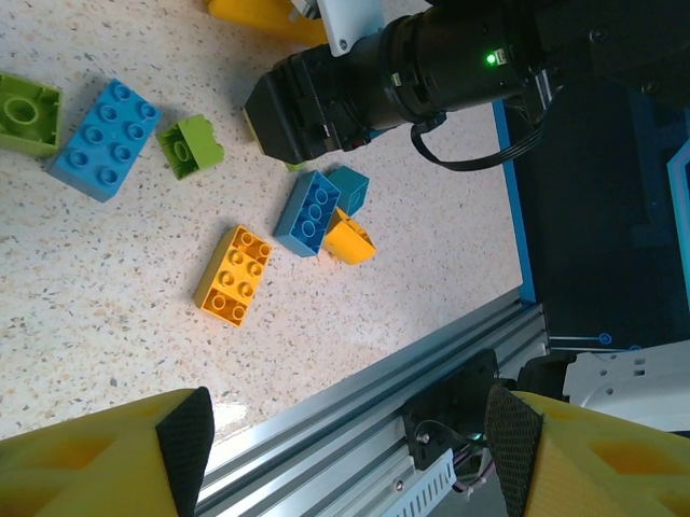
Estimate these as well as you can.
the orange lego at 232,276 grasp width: 35mm
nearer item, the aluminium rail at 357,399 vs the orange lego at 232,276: the orange lego
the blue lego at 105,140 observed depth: 231mm
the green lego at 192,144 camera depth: 256mm
